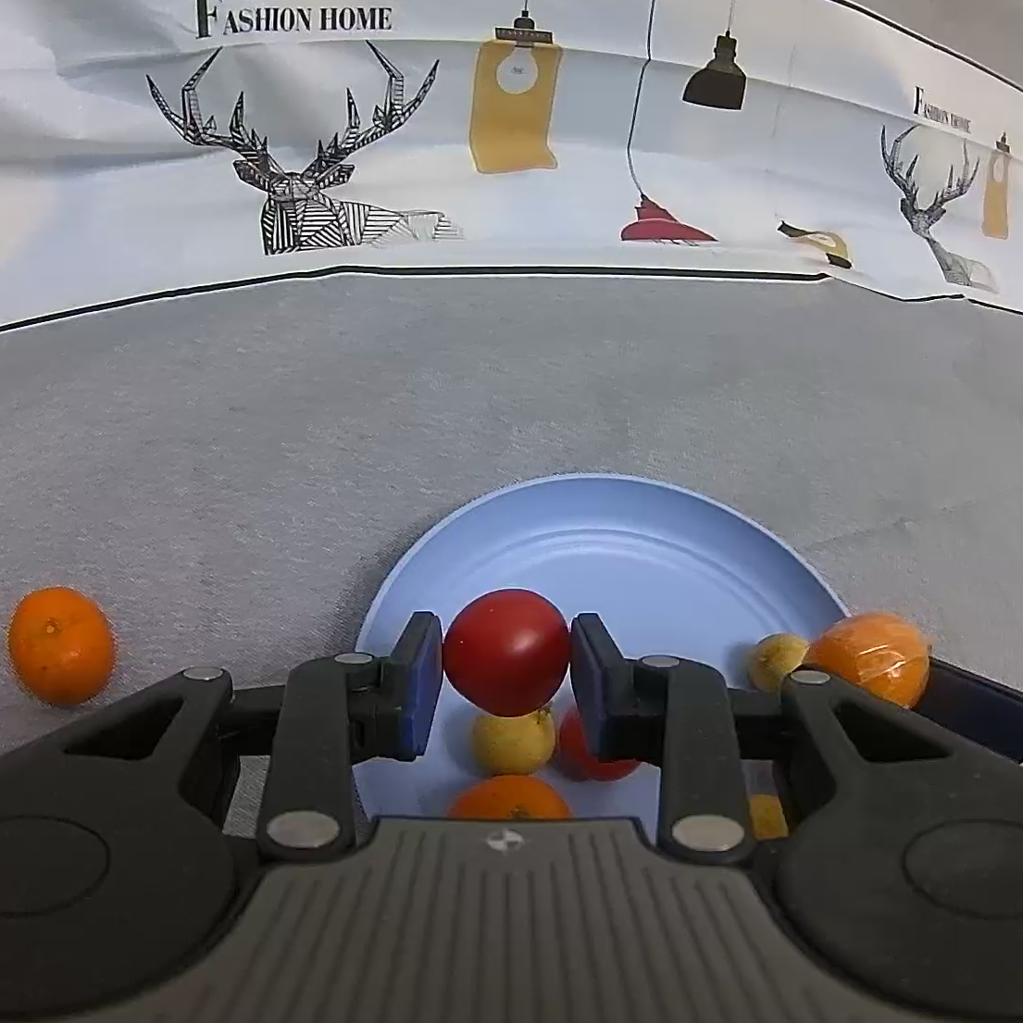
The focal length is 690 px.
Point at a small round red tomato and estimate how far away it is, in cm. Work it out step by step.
Pixel: (506, 652)
Edge pixels: (470, 700), (546, 601)
Apparent size = √((546 - 470)² + (700 - 601)²) = 125 px
Real size ≈ 2.8 cm
Depth = focal length · real size / apparent size = 690 · 2.8 / 125 = 15.5 cm
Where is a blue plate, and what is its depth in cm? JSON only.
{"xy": [686, 577], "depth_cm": 27.1}
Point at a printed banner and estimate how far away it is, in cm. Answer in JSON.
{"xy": [115, 113], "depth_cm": 32.9}
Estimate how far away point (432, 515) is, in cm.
27.1
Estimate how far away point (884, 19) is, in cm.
46.0
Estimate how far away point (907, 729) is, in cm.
7.5
